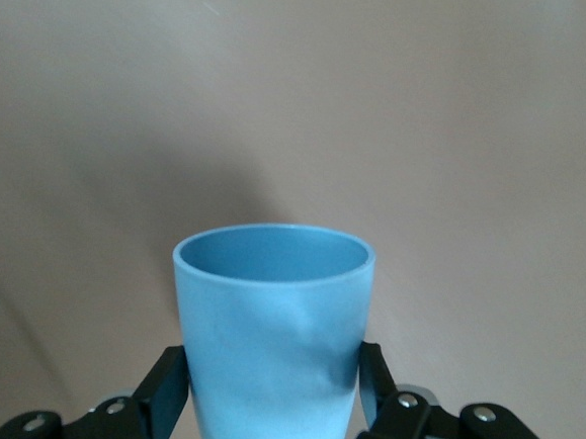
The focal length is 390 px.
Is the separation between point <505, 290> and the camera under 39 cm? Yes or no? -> yes
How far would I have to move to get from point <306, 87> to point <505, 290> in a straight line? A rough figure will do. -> 21 cm
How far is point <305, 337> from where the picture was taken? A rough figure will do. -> 13 cm
